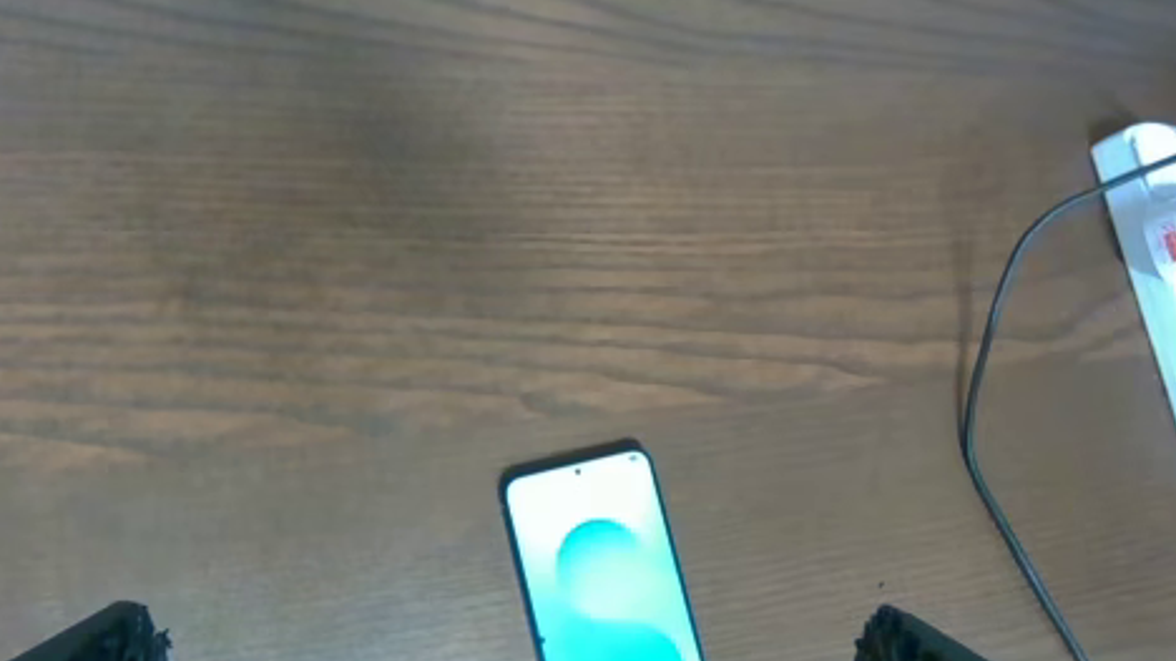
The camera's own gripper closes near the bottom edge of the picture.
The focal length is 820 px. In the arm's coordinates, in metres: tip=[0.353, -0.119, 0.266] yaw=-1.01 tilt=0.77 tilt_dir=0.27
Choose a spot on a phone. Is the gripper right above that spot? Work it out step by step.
Phone: pixel (586, 513)
Spot straight below the gripper: (337, 602)
Error right in the image ≈ 0.110 m
Error up in the image ≈ 0.040 m
Image right, in the arm's axes = (cos(yaw), sin(yaw)) = (cos(-1.01), sin(-1.01)) = (0.532, -0.847)
Image up, in the arm's axes = (-sin(yaw), cos(yaw)) = (0.847, 0.532)
Move = error right × image right + error up × image up = 0.110 × (0.532, -0.847) + 0.040 × (0.847, 0.532) = (0.092, -0.072) m
Goal = tip + move = (0.353, -0.119) + (0.092, -0.072) = (0.445, -0.191) m
Length of the move = √(0.092² + (-0.072)²) = 0.117 m
Lined up (within 0.02 m)? 0.117 ≥ 0.02, so no
